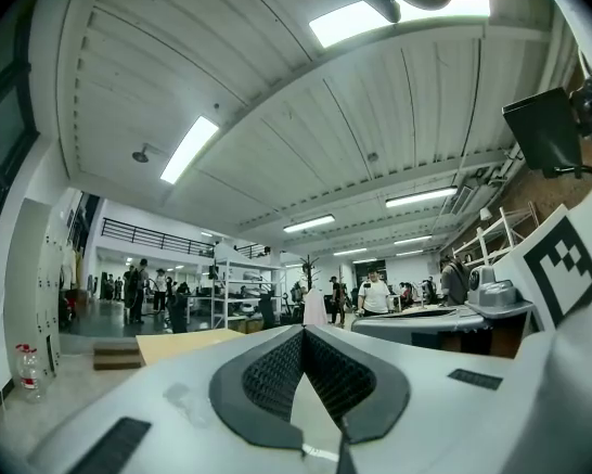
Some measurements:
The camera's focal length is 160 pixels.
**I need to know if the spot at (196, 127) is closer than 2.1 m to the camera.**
yes

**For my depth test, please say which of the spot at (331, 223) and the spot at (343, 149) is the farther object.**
Out of the spot at (331, 223) and the spot at (343, 149), the one further from the camera is the spot at (331, 223).

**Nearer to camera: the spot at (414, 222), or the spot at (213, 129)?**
Of the spot at (414, 222) and the spot at (213, 129), the one in front from the camera's view is the spot at (213, 129).

